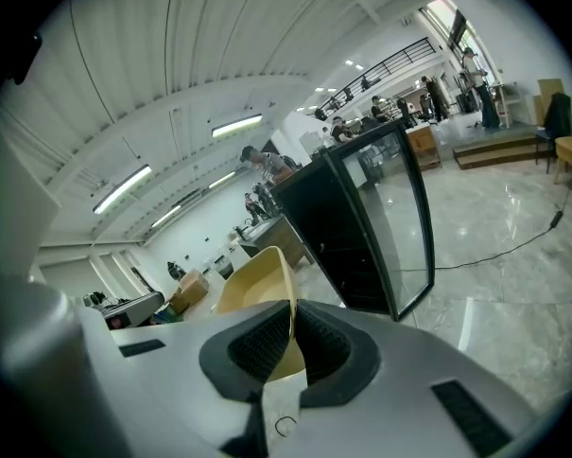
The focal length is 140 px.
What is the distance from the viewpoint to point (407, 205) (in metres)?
0.514

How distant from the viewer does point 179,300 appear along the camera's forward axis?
10.076 ft

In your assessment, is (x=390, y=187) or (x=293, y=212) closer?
(x=390, y=187)

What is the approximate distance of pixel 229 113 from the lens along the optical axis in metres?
2.328

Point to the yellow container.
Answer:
(253,278)

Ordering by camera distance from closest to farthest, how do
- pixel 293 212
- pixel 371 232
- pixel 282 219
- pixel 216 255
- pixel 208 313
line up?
pixel 371 232 → pixel 293 212 → pixel 282 219 → pixel 208 313 → pixel 216 255

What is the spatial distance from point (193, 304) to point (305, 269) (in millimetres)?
3437

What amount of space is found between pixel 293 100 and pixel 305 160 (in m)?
1.646

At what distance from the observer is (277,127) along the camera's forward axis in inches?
147.70

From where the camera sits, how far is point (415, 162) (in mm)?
437

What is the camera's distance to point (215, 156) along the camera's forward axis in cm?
368.3

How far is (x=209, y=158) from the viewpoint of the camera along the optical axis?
3.550 meters

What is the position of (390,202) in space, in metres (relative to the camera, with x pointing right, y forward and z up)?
(0.423, 0.492, 0.106)

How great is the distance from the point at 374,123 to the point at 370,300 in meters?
3.772

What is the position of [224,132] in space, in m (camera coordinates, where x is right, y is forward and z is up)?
(-1.207, 2.367, 1.874)

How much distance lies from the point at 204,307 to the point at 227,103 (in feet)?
13.847

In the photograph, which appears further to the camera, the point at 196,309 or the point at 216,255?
the point at 216,255

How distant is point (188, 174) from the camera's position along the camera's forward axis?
3525mm
